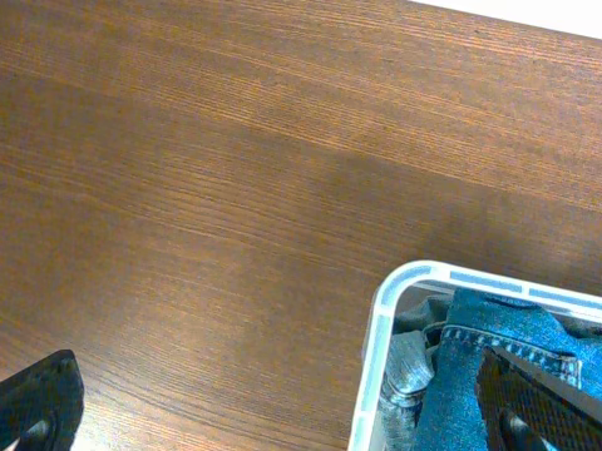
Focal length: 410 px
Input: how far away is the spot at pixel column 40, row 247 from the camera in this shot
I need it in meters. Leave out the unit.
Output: 0.372
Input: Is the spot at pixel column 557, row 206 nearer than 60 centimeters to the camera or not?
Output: Yes
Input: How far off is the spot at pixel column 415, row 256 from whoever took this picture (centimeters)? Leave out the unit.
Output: 36.0
